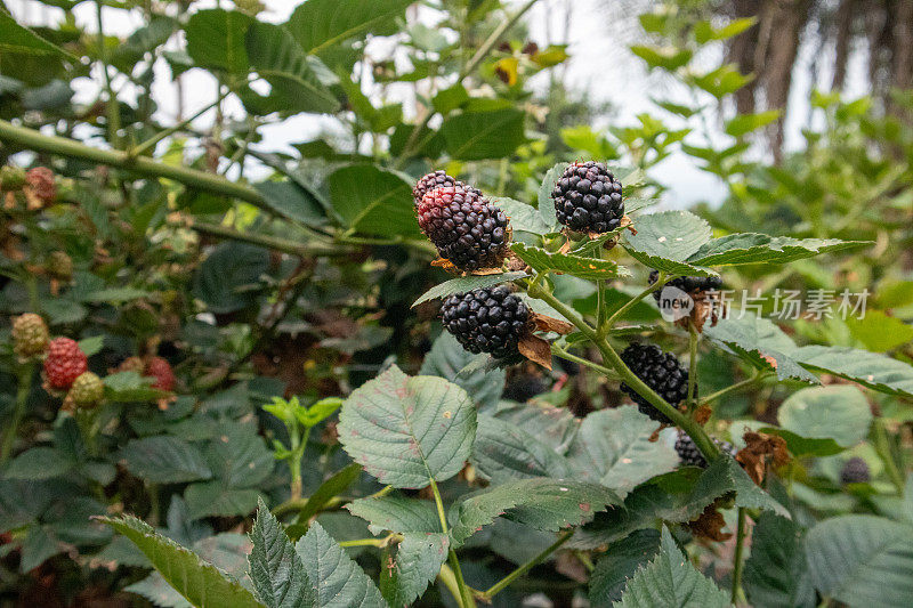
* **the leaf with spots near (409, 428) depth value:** 21.7 centimeters
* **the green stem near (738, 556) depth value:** 23.7 centimeters
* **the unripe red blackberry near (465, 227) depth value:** 17.2 centimeters
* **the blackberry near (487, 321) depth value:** 18.6 centimeters
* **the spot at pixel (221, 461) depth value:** 30.7 centimeters
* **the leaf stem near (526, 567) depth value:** 22.7 centimeters
